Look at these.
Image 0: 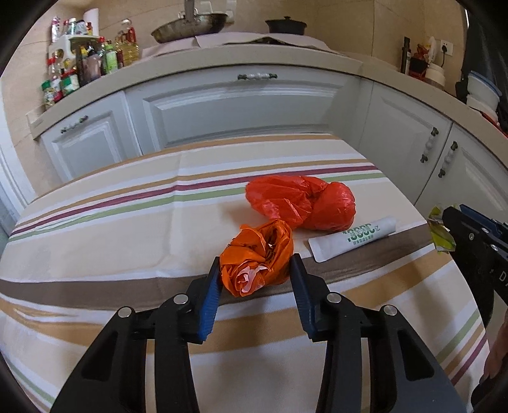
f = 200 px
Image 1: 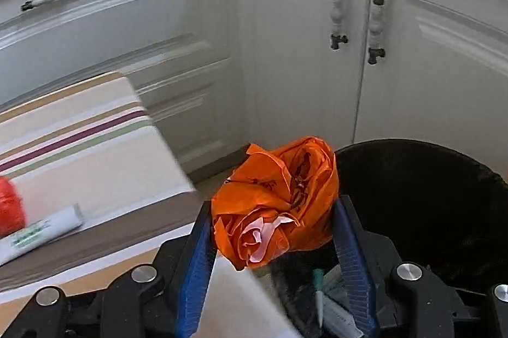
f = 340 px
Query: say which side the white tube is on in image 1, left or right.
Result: left
